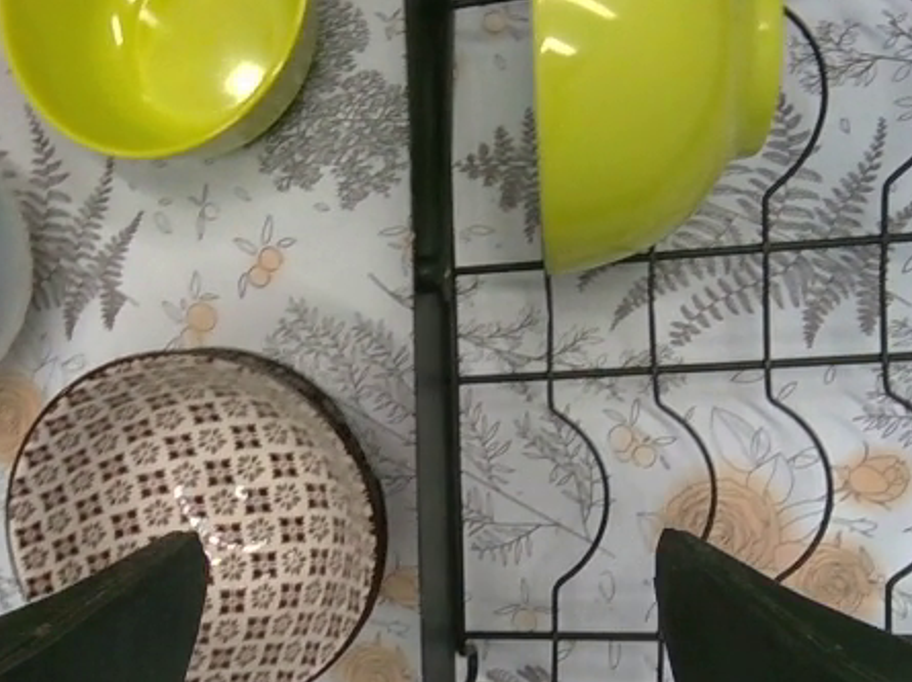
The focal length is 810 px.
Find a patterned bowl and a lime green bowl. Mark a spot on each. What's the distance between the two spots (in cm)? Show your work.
Patterned bowl: at (218, 443), depth ≈ 24.9 cm
Lime green bowl: at (150, 50), depth ≈ 30.5 cm
Gap in the image plane ≈ 15.6 cm
Depth gap = 30.5 - 24.9 = 5.6 cm
Straight-line distance = √(gap in the image plane² + depth gap²) = √(15.6² + 5.6²) = 16.6 cm
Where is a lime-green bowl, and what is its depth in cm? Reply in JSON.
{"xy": [654, 37], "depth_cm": 17.3}
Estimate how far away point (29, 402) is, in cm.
33.6
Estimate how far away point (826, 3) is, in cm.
26.7
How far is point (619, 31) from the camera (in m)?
0.173
